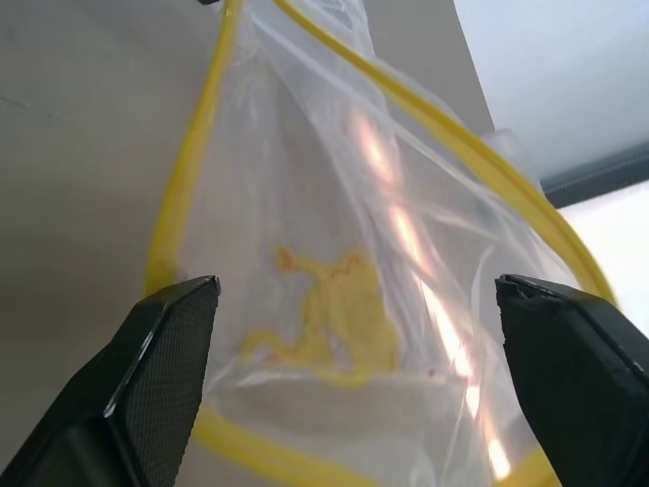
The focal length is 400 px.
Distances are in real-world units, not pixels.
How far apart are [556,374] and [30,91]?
0.457 feet

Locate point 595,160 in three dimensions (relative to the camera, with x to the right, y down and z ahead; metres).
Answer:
(0.584, -0.171, 0.830)

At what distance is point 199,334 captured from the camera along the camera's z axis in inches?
3.41

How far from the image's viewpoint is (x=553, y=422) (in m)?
0.075

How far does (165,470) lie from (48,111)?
0.312 ft

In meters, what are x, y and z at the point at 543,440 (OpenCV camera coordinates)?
(0.045, 0.039, 0.078)

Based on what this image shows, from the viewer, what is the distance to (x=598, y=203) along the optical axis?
803 millimetres

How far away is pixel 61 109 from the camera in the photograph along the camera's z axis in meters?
0.108

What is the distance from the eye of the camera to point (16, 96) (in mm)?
101

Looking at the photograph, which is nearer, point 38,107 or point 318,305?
point 38,107

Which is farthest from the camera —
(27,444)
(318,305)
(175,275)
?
(318,305)

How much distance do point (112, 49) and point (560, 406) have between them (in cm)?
15.3

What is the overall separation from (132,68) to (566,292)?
0.452ft

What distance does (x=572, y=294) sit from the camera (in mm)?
77

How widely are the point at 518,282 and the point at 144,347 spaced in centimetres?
7.9

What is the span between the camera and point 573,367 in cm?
6.9

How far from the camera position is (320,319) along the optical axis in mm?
165

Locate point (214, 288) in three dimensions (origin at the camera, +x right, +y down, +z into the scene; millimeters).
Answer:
(-25, 11, 96)

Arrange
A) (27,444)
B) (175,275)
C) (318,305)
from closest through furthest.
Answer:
(27,444)
(175,275)
(318,305)

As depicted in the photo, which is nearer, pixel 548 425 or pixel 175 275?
pixel 548 425

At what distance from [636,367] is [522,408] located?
0.034 metres

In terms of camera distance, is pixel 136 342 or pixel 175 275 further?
pixel 175 275

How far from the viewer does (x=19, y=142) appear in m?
0.098
